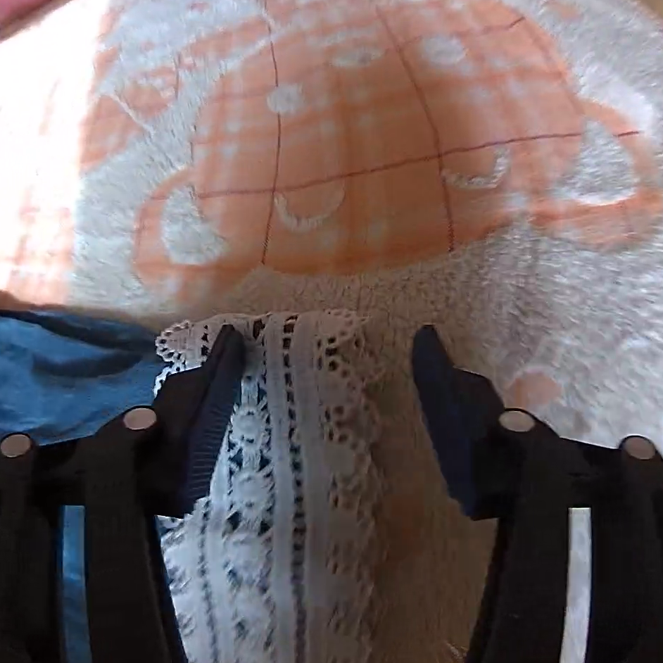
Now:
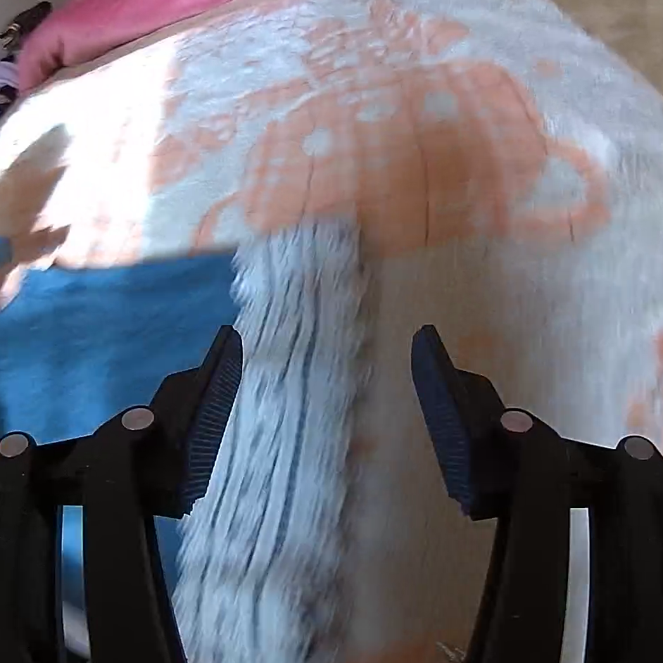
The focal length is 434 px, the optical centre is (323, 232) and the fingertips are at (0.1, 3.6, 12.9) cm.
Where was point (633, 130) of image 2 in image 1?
out of view
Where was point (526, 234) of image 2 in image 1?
[576, 225]
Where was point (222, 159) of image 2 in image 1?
[165, 124]
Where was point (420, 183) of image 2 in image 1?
[430, 151]
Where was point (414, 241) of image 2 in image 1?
[434, 233]
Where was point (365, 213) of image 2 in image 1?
[359, 194]
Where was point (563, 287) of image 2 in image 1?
[627, 299]
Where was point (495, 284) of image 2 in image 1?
[547, 297]
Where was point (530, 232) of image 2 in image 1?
[581, 221]
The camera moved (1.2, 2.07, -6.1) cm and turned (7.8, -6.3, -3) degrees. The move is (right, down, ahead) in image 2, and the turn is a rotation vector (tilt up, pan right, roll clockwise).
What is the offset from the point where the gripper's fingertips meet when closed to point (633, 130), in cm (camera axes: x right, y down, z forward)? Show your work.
Match in image 1: out of view, so can't triangulate
Depth ≈ 20.5 cm
Right of the camera ≈ 18.5 cm
Down from the camera ≈ -6.1 cm
Offset = (right, down, depth) − fingertips = (18.5, -6.1, 20.5) − (0.1, 3.6, 12.9) = (18.4, -9.7, 7.6) cm
Between the fingers? no
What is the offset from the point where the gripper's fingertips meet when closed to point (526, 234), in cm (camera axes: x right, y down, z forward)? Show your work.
Match in image 1: (576, 225)
Lens distortion: too large to triangulate
Depth ≈ 19.1 cm
Right of the camera ≈ 9.7 cm
Down from the camera ≈ 0.1 cm
Offset = (right, down, depth) − fingertips = (9.7, 0.1, 19.1) − (0.1, 3.6, 12.9) = (9.6, -3.5, 6.2) cm
Between the fingers? no
